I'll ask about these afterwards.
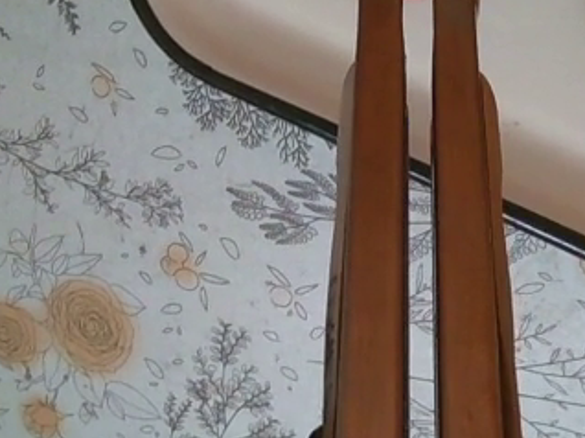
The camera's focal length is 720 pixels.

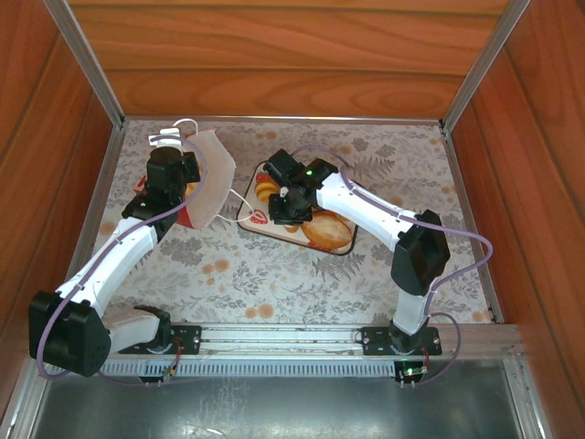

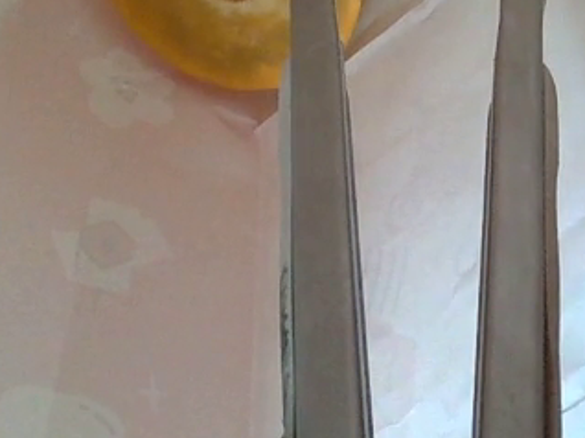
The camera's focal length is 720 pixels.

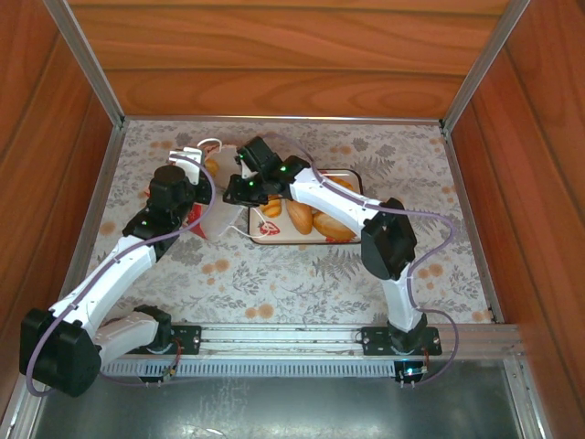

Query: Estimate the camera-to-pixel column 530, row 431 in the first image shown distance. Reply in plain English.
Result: Looks like 224 mm.
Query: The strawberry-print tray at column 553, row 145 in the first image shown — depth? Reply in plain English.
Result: It's 195 mm away.
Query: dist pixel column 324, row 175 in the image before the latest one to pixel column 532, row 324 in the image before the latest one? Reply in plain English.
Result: Around 33 mm, point to point.
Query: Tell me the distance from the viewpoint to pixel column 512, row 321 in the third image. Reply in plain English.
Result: Approximately 86 mm.
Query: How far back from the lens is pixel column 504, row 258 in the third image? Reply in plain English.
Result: I'd say 89 mm.
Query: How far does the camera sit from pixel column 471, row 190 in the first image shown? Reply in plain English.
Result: I'd estimate 87 mm.
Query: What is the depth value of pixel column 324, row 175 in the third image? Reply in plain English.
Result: I'd say 95 mm.
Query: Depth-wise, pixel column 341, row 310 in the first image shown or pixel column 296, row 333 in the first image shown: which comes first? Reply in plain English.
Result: The nearer one is pixel column 341, row 310 in the first image shown.
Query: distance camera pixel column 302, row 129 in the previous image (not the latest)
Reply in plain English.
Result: I'd estimate 99 mm.
